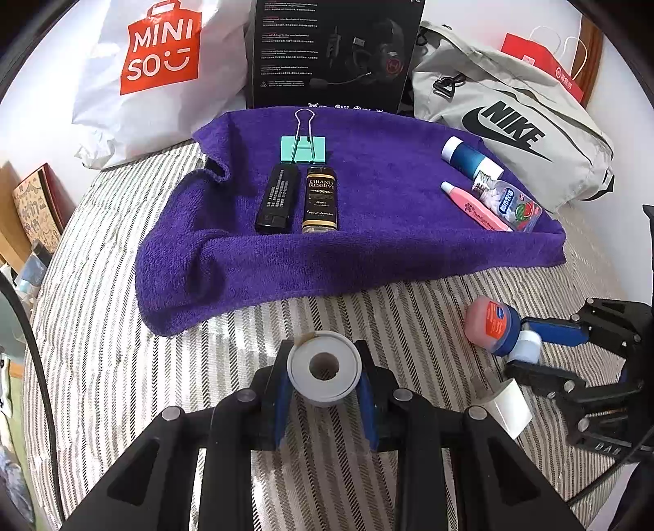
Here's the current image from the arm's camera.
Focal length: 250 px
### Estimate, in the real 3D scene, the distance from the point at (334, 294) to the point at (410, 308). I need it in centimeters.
about 4.8 centimetres

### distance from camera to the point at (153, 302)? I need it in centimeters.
about 9.8 centimetres

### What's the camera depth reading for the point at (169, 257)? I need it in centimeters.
about 10.0 centimetres

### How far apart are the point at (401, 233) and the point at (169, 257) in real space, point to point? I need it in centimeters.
about 11.7 centimetres

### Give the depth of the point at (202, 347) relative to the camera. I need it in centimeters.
about 12.1 centimetres

